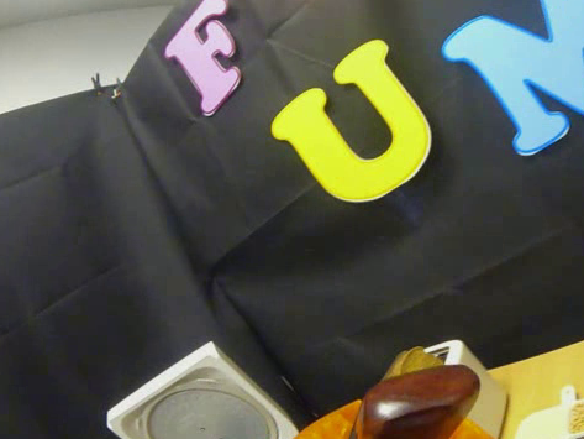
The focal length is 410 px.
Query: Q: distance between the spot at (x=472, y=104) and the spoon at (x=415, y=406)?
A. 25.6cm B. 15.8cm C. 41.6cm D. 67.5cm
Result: D
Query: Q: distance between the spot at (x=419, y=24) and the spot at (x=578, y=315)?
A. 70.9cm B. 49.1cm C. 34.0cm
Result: A
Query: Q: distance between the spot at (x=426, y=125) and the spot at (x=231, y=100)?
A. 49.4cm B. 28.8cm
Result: A
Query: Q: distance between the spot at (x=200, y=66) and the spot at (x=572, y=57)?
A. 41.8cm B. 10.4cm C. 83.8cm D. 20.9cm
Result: C
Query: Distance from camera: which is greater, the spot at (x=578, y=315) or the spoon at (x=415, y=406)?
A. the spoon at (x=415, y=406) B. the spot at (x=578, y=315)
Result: B
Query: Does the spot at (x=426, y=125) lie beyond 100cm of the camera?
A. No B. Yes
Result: A
